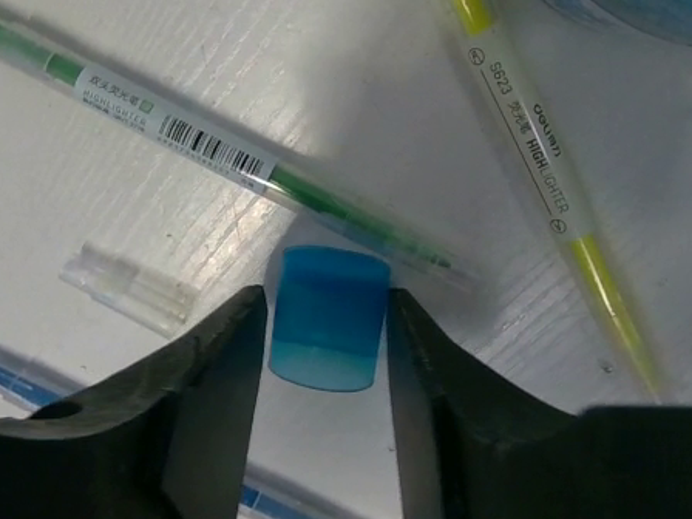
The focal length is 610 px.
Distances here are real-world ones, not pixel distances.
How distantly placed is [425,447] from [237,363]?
0.05 metres

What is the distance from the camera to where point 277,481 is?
17.5 centimetres

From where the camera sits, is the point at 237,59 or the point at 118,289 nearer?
the point at 237,59

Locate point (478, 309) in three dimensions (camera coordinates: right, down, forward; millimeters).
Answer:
(32, 12, 146)

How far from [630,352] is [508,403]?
0.08 m

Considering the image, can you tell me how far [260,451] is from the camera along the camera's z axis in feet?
0.56

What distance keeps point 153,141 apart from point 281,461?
0.09 m

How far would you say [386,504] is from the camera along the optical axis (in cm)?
17.2

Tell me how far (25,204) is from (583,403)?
15.0cm

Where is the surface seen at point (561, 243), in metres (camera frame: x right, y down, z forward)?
(0.048, -0.004, 0.134)

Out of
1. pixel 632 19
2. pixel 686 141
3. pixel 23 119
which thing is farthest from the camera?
pixel 23 119

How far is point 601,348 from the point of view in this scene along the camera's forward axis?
0.14m

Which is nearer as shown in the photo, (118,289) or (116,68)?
(116,68)

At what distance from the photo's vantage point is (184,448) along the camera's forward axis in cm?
8.0

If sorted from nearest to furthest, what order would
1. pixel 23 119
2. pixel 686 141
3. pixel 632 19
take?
pixel 632 19 → pixel 686 141 → pixel 23 119

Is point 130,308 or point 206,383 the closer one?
point 206,383

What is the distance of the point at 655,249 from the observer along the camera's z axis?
0.13m

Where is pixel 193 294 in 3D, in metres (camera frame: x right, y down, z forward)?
(-0.039, 0.009, 0.157)

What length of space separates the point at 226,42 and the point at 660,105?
9.3cm

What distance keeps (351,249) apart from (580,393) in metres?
0.07

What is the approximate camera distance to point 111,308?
0.16 metres

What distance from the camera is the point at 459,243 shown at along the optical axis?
0.14m

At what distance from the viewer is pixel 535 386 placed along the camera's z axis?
15.1 centimetres
